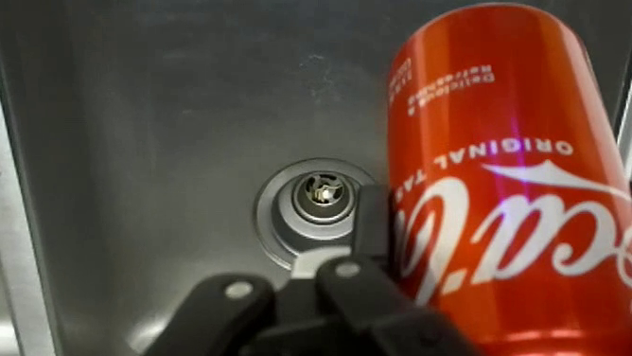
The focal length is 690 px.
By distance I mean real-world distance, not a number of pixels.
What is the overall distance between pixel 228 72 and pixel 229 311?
1.383 ft

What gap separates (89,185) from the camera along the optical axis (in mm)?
524

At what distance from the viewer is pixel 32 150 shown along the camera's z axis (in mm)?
433

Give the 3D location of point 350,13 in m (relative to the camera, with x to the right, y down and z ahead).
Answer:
(0.025, -0.119, 0.496)

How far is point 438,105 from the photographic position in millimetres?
157

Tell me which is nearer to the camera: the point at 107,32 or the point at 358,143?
the point at 107,32

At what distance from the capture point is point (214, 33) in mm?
504

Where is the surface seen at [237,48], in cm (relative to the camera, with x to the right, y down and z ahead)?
(-5.7, -9.5, 51.0)

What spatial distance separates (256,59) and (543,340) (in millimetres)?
422

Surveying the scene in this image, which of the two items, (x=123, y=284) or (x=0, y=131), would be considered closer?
(x=0, y=131)

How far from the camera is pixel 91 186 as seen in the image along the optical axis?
528 millimetres

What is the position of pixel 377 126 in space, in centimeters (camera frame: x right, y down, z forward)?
(4.9, -4.1, 54.3)

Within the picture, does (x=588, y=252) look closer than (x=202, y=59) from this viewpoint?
Yes

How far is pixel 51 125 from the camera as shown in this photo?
1.503 ft

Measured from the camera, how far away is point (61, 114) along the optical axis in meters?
0.470

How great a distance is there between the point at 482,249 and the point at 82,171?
428 mm

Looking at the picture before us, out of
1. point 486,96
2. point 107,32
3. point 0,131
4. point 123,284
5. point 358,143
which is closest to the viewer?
point 486,96

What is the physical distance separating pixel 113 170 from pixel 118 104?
5.4cm

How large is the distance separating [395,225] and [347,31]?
367mm

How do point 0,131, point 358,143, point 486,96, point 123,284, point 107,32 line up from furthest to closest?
point 123,284 > point 358,143 > point 107,32 > point 0,131 > point 486,96

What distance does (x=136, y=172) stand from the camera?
0.556 m

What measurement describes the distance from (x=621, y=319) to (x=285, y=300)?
60 millimetres

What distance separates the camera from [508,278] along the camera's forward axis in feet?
0.413
